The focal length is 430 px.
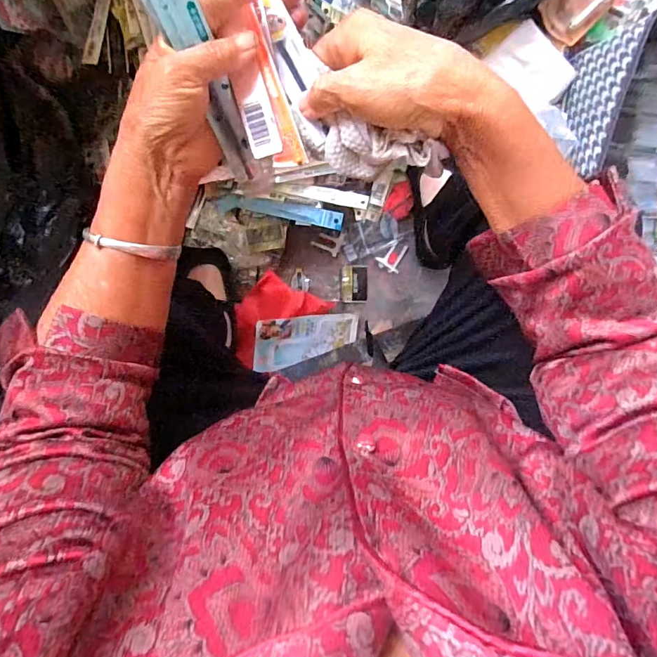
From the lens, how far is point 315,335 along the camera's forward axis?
28.73 inches

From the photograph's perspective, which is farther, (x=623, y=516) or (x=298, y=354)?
(x=298, y=354)

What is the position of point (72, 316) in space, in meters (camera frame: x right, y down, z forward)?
(-0.157, -0.010, 0.254)

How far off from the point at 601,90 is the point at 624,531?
0.640 meters

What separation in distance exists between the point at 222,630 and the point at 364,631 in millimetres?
53

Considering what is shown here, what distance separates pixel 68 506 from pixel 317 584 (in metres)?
0.141

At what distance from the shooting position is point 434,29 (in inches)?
24.32

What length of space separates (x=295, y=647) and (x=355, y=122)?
239mm

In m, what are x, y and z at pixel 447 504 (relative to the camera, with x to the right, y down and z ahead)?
(0.051, 0.074, 0.208)

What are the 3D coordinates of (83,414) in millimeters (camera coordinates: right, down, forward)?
(-148, 48, 259)

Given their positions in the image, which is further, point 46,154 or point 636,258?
point 46,154

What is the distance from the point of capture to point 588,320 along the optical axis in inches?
10.30

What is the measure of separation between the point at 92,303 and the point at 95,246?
35 mm

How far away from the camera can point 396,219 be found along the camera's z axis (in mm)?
722

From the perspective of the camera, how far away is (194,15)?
0.721 ft

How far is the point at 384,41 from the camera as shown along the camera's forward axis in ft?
0.673

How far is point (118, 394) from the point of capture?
0.274 meters

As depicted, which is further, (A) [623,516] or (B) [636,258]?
(B) [636,258]

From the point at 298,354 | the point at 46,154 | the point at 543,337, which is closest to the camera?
the point at 543,337

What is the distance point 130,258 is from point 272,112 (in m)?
0.130

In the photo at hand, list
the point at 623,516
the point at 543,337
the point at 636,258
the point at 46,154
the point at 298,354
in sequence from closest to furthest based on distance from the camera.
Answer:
the point at 623,516
the point at 636,258
the point at 543,337
the point at 46,154
the point at 298,354

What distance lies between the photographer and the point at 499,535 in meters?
0.186

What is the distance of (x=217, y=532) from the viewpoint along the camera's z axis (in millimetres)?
193
